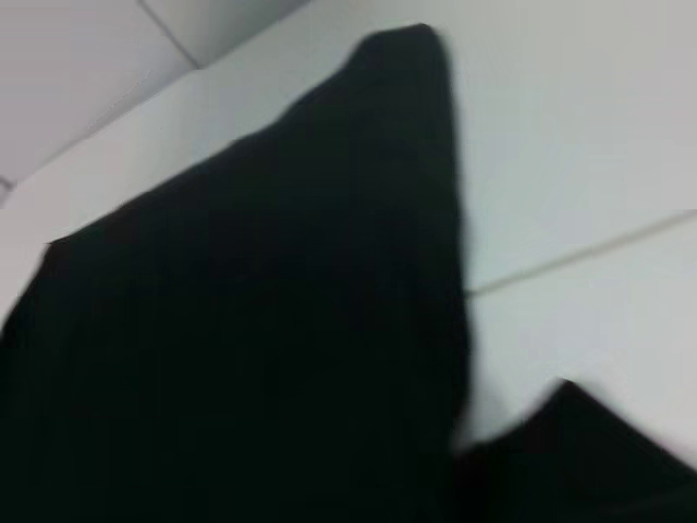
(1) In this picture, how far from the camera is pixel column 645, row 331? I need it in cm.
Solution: The distance between the lens and pixel column 645, row 331 is 29.4 cm.
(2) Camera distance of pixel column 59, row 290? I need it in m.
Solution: Relative to the camera, pixel column 59, row 290 sits at a depth of 0.656 m.
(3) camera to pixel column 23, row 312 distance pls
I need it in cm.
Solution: Pixel column 23, row 312 sits 68.1 cm from the camera.
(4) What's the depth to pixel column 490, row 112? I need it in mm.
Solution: Pixel column 490, row 112 is at a depth of 463 mm.
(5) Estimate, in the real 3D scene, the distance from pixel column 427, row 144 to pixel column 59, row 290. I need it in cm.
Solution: Going straight from pixel column 427, row 144 to pixel column 59, row 290 covers 40.8 cm.
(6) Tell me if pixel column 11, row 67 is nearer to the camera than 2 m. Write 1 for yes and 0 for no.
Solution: 1
